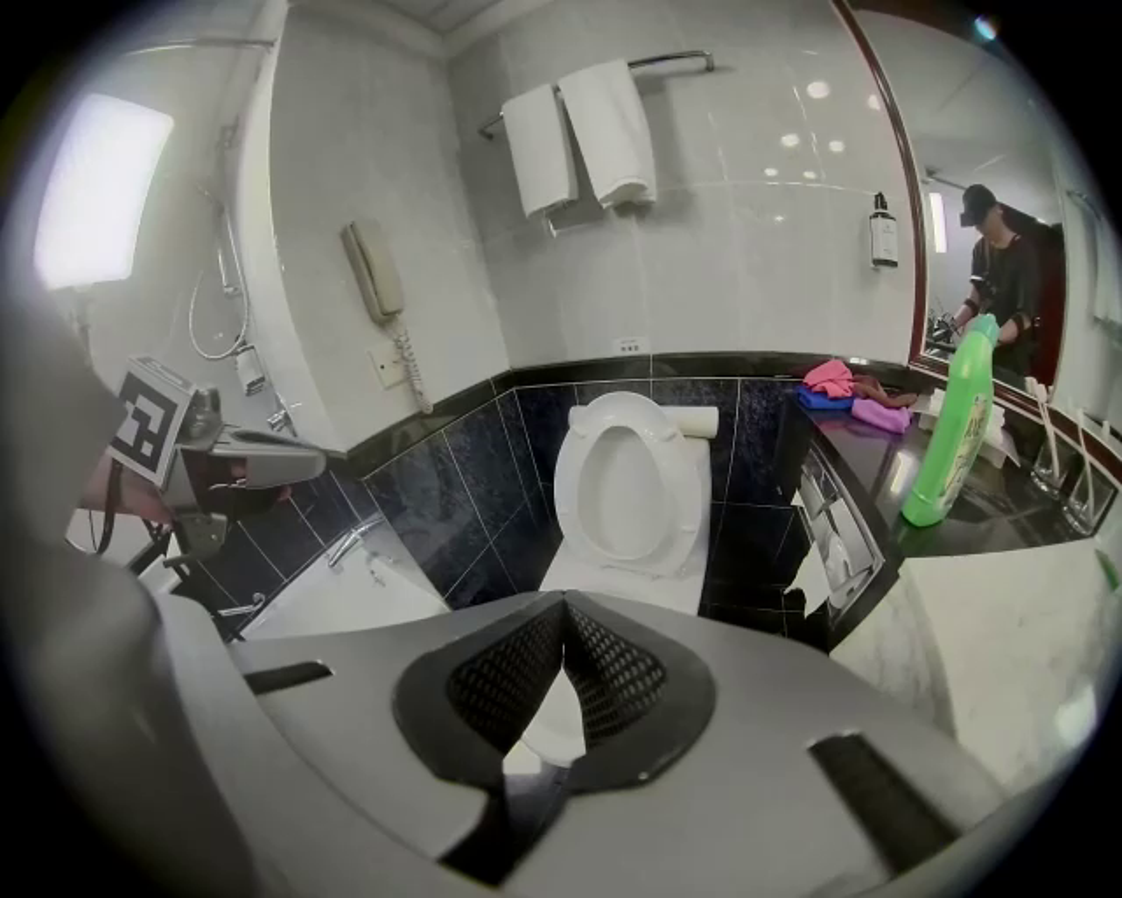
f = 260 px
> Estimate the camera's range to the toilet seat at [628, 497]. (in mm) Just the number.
620
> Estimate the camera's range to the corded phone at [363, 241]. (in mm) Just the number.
339
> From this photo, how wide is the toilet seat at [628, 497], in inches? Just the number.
13.7
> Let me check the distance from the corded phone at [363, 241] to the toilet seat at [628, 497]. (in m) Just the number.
0.777
